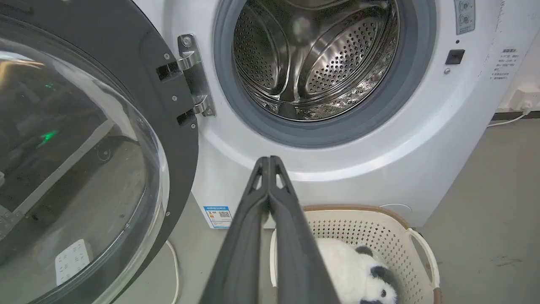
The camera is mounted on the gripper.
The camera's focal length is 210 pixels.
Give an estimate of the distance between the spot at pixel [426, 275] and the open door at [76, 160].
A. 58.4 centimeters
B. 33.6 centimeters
A. 58.4 centimeters

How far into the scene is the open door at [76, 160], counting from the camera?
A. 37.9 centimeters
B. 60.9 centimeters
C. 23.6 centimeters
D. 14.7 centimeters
C. 23.6 centimeters

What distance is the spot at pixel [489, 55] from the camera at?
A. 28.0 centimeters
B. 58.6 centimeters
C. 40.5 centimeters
A. 28.0 centimeters

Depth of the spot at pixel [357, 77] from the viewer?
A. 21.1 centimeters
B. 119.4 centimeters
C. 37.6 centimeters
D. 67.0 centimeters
D. 67.0 centimeters

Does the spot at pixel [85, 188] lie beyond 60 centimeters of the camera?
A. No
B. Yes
A. No

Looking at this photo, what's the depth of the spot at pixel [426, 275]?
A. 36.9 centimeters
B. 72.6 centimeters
A. 36.9 centimeters

